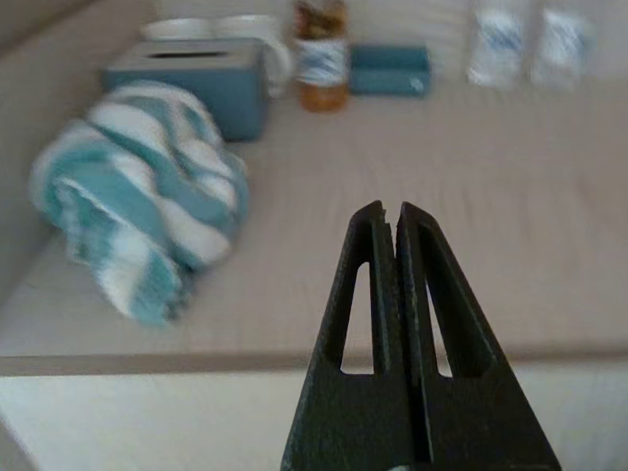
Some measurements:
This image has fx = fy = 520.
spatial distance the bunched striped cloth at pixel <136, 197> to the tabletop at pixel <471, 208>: 0.291 m.
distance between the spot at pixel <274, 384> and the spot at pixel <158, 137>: 0.217 m.
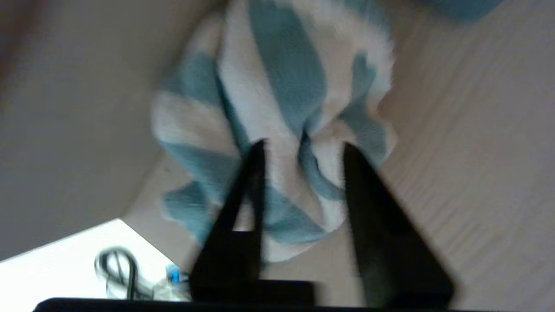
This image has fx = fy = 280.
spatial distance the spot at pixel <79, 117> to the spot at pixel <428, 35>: 0.253 m.
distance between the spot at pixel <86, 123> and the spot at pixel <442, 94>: 0.256 m.
